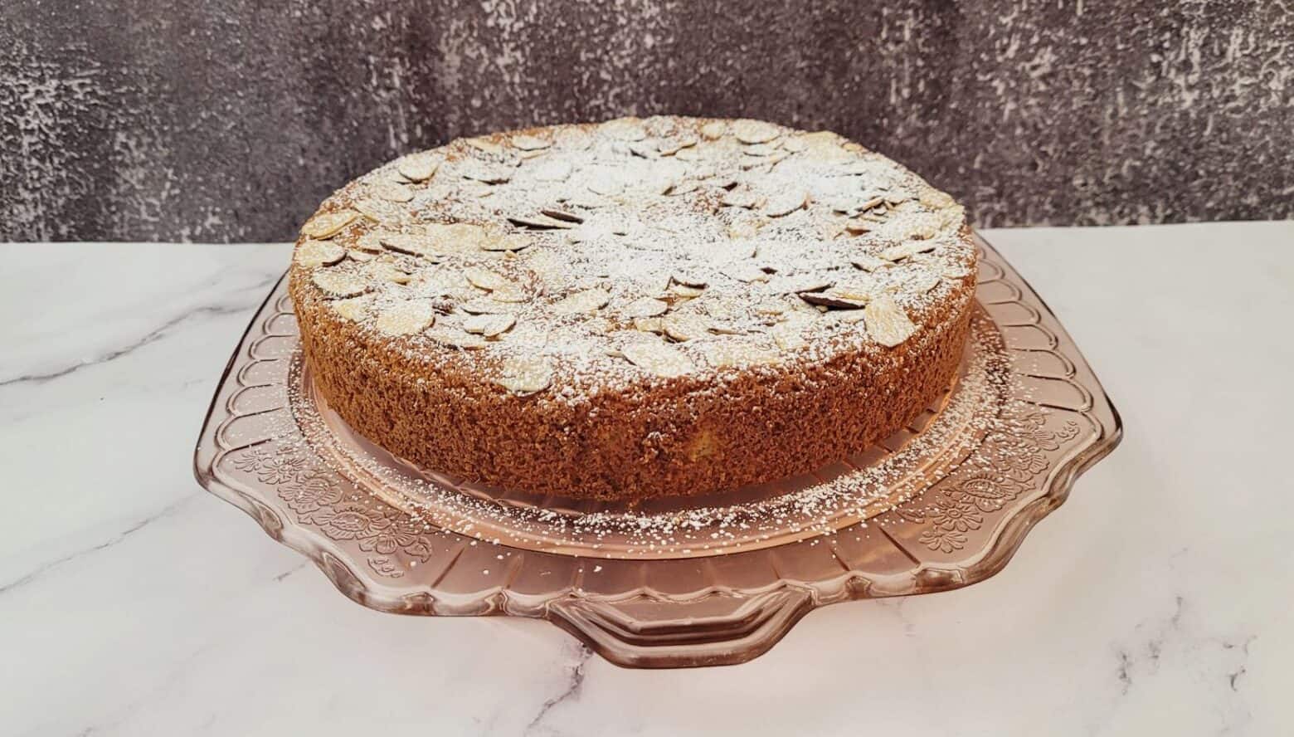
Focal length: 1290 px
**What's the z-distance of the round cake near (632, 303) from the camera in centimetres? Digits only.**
45

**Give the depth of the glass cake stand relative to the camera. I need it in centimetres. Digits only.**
40

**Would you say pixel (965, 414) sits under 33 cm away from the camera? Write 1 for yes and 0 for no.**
0

